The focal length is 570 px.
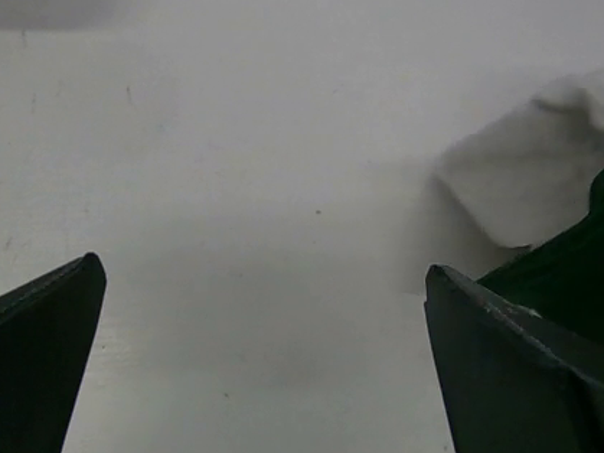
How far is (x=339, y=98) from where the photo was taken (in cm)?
45.8

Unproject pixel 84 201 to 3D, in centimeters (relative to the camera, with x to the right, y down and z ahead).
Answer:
(-14.4, -1.7, 36.8)

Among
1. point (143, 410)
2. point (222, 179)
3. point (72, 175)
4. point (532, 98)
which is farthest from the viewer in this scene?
point (532, 98)

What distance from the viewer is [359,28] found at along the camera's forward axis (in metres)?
0.493

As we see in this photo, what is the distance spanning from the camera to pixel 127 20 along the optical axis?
428 mm

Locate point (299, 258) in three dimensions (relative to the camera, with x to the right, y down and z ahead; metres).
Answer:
(-0.002, 0.023, 0.397)

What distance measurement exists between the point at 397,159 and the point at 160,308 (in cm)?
21.8

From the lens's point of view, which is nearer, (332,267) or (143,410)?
(143,410)

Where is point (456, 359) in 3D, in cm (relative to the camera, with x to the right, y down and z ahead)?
(3.4, 2.9, 12.7)

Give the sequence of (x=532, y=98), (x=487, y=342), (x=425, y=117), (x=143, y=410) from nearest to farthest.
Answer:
1. (x=487, y=342)
2. (x=143, y=410)
3. (x=425, y=117)
4. (x=532, y=98)

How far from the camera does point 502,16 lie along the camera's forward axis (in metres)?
0.552

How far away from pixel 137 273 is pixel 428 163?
9.61 inches

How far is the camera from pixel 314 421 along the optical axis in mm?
360

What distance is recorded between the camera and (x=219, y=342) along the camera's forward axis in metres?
0.361

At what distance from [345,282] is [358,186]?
77mm

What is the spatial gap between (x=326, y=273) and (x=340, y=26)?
22.6cm

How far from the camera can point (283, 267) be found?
0.391 meters

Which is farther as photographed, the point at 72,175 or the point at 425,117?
the point at 425,117

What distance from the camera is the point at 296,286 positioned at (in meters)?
0.389

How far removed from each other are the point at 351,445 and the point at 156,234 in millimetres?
185

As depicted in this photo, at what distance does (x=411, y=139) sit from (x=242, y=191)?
0.152 meters

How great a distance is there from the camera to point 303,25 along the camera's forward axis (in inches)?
18.75
